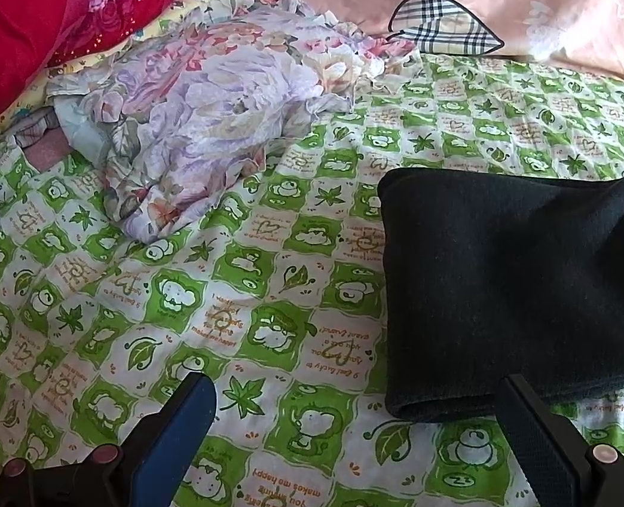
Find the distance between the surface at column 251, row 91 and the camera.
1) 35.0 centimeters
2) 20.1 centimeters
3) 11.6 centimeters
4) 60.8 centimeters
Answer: 1
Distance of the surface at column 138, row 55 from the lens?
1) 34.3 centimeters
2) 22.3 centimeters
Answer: 1
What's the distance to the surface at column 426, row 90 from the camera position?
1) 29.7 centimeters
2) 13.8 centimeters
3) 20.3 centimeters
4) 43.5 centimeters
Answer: 4
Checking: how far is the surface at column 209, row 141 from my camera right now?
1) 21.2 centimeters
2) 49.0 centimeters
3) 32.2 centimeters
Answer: 3
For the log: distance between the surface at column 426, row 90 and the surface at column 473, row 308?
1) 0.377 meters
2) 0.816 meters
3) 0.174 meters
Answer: 1
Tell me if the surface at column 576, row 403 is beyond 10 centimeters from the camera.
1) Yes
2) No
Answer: 1
